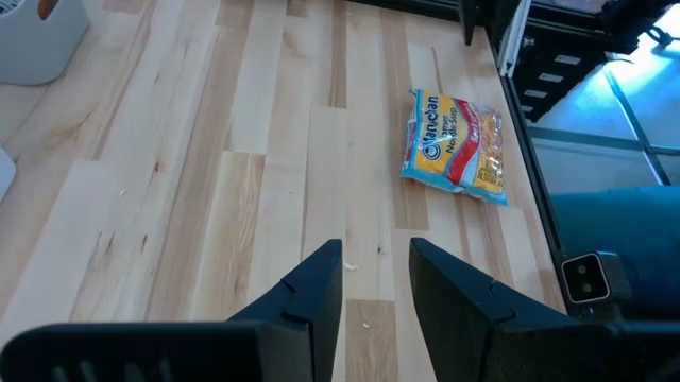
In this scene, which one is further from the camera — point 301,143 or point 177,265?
point 301,143

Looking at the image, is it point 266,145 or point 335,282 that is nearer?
point 335,282

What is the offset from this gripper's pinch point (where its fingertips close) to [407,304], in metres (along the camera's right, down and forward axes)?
(0.050, 0.084, 0.214)

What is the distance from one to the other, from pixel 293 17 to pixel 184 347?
1.723ft

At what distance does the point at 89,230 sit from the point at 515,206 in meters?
0.44

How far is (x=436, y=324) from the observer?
8.2 cm

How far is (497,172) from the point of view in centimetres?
37.4

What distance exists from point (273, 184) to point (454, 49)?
360mm

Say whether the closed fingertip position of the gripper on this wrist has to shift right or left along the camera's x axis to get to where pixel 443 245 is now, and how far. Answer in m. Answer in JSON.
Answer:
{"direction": "right", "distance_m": 0.095}

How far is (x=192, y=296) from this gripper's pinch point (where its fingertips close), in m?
0.24

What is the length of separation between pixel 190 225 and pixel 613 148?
2081 millimetres

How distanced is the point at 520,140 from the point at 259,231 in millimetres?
355

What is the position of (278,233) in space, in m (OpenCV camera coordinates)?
(-0.062, 0.038, 0.331)

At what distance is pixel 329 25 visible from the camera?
491 millimetres

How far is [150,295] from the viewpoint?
0.28 metres

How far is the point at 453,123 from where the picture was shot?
38.9 centimetres

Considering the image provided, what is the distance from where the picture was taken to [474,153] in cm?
37.3

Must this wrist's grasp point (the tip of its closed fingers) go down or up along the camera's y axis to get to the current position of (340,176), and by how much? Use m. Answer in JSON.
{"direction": "up", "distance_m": 0.039}

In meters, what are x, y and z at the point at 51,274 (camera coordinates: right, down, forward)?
(-0.237, 0.065, 0.277)

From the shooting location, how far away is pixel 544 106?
705mm

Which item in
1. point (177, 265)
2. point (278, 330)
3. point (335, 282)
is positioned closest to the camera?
point (278, 330)

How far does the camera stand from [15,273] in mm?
272

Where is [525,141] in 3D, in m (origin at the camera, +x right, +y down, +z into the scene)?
(0.242, -0.071, 0.455)

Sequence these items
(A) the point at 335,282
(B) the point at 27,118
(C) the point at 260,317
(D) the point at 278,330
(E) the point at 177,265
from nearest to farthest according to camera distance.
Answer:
(D) the point at 278,330 → (C) the point at 260,317 → (A) the point at 335,282 → (E) the point at 177,265 → (B) the point at 27,118

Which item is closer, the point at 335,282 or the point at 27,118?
the point at 335,282

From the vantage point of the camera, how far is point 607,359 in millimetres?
36

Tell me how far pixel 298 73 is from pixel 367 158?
0.15 metres
